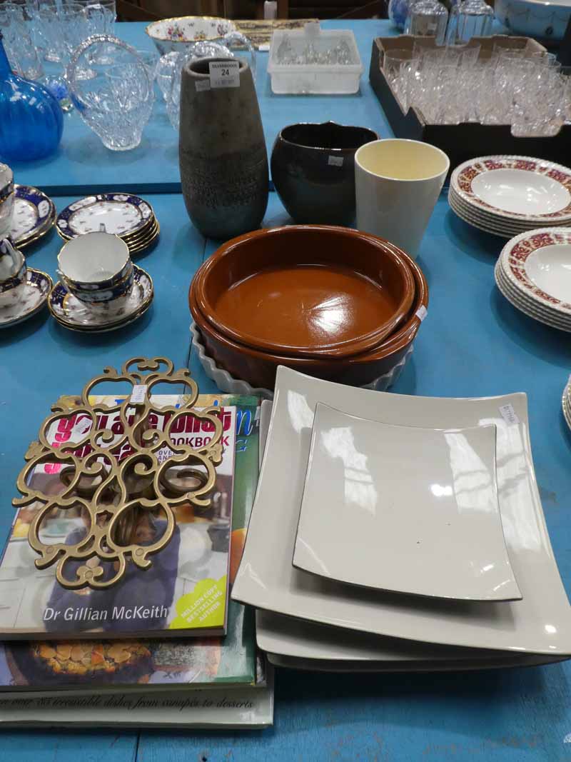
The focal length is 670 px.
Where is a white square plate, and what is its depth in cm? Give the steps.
Position in the image: (402, 508)
Opposite edges: (309, 467), (508, 558)
Size in the image = sqrt((508 - 309)^2 + (558 - 467)^2) = 219 px
Physical size: about 19.7 cm
Distance = focal length * physical size / size in the image = 670 * 19.7 / 219 = 60.3 cm
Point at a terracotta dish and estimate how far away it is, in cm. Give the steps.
Position in the image: (315, 366)
Opposite edges: (214, 357), (415, 334)
Size in the image = sqrt((415 - 214)^2 + (357 - 334)^2) = 202 px
Physical size: about 21.8 cm
Distance = focal length * physical size / size in the image = 670 * 21.8 / 202 = 72.3 cm
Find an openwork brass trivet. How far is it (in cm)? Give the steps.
Position in the image: (120, 472)
Opposite edges: (56, 577), (184, 368)
Size in the image = sqrt((184 - 56)^2 + (577 - 368)^2) = 245 px
Physical size: about 22.2 cm
Distance = focal length * physical size / size in the image = 670 * 22.2 / 245 = 60.7 cm
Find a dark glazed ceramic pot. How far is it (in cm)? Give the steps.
Position in the image: (221, 152)
Opposite edges: (211, 58), (230, 236)
Size in the image = sqrt((230 - 211)^2 + (236 - 58)^2) = 179 px
Physical size: about 24.0 cm
Distance = focal length * physical size / size in the image = 670 * 24.0 / 179 = 89.8 cm
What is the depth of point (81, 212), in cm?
102.2
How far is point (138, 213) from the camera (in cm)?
102.4
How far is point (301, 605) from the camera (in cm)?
54.0
